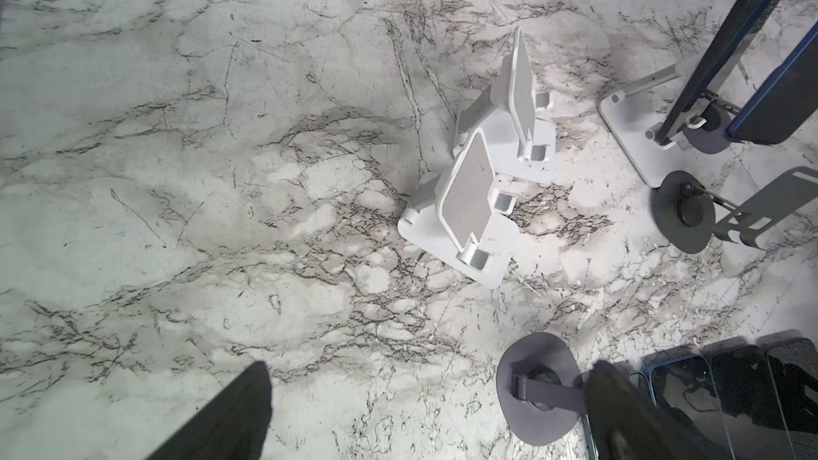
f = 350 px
**To get to the round-based grey stand at 682,211, must the white stand at 521,138 move right or left in the picture?
[A] left
[B] right**
B

**Does the round-based grey stand at 682,211 measure more than 130 millimetres in width?
[A] Yes
[B] No**
B

**Toward the white stand at 521,138: must the phone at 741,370 shift left or right in the frame?
[A] right
[B] left**
B

**To land on the white stand at 521,138, should the phone move up or down on screen?
[A] up
[B] down**
A

